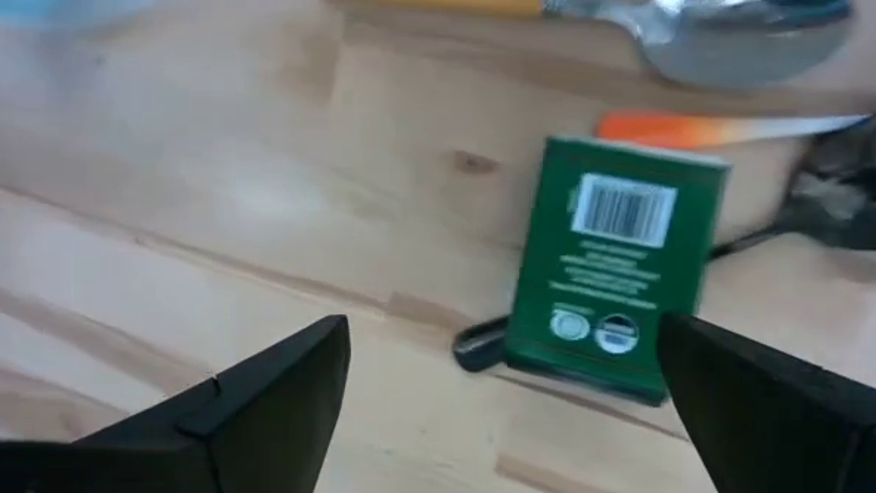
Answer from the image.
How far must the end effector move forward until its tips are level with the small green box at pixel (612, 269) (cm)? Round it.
Close to 5 centimeters.
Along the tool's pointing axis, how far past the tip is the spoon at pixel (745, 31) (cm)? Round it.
7 centimeters from the fingertips.
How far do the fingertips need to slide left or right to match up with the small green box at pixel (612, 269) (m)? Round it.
0.04 meters right, approximately.
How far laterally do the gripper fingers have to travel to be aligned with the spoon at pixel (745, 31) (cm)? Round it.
8 centimeters right, approximately.
